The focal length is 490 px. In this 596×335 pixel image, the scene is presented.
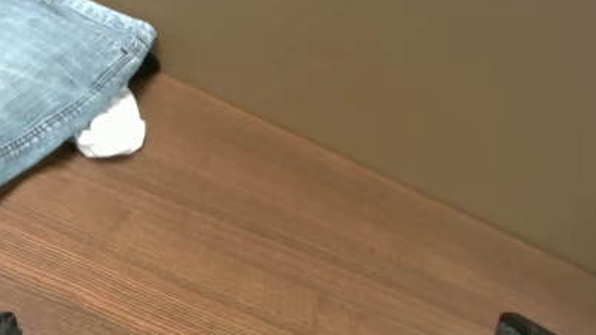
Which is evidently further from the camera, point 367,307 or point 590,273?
point 590,273

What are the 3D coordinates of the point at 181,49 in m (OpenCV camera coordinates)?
(-0.145, -0.145, 0.586)

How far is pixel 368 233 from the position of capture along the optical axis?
0.512 m

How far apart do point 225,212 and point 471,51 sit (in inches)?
13.42

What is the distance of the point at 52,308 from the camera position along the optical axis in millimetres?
269

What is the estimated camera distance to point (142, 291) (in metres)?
0.310

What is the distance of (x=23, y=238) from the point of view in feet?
0.974

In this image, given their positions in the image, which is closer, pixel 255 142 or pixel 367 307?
pixel 367 307

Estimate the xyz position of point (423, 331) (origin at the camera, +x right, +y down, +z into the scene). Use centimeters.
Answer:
(10.6, 13.9, 41.9)

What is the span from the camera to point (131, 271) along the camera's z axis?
32.0 cm

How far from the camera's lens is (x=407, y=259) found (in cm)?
50.5

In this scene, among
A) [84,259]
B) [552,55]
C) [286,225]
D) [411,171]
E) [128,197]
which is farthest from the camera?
[411,171]

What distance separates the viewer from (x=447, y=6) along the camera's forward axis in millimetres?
539

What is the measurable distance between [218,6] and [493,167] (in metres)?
0.399

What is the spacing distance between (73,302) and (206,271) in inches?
3.93

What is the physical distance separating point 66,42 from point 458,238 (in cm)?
49.0

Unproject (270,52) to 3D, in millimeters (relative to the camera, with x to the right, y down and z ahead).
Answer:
(-34, -138, 580)

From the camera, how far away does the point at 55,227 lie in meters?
0.318

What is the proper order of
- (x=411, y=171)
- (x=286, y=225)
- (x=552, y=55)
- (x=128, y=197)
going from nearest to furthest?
(x=128, y=197) < (x=286, y=225) < (x=552, y=55) < (x=411, y=171)

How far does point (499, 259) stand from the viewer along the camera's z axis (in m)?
0.606

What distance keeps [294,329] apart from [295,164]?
24.7 cm

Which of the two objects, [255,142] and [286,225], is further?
[255,142]

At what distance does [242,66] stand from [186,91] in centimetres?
7.5
